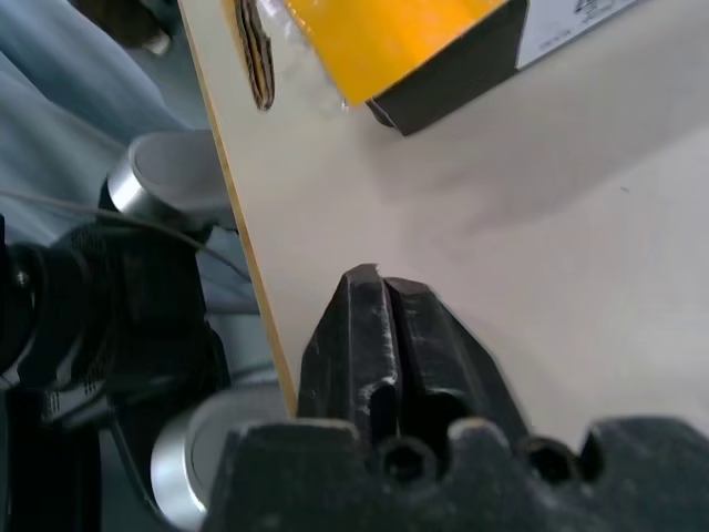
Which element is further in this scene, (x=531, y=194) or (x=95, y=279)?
(x=95, y=279)

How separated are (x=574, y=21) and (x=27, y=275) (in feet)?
0.91

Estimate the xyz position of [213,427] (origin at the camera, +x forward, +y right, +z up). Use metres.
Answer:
(0.301, -0.094, -0.112)

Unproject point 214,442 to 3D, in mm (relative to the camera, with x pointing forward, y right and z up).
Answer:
(297, -92, -121)

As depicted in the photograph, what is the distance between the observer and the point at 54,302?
249mm

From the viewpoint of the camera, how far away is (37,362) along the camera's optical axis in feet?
0.81

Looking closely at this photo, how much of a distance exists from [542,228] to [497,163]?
0.02 metres

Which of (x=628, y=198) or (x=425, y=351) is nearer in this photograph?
(x=425, y=351)

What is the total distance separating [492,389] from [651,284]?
6.0cm

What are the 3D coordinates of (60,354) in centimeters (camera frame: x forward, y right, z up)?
(25.7, -17.1, -5.3)

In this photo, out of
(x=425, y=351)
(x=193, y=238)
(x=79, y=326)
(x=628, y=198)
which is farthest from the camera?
(x=193, y=238)

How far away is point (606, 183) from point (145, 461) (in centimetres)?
32.8

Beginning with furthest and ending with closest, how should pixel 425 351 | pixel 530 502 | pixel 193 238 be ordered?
1. pixel 193 238
2. pixel 425 351
3. pixel 530 502

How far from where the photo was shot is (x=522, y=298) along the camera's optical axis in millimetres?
93

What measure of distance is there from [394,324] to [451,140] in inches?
2.69

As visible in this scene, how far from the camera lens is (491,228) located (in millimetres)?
106

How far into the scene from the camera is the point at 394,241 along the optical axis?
0.368 ft

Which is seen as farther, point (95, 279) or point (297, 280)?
point (95, 279)

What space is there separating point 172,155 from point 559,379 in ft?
1.21

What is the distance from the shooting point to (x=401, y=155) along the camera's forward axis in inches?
5.31

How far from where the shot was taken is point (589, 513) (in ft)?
0.15

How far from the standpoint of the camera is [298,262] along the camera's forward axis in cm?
12.4

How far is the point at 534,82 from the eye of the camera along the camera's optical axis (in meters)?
0.12
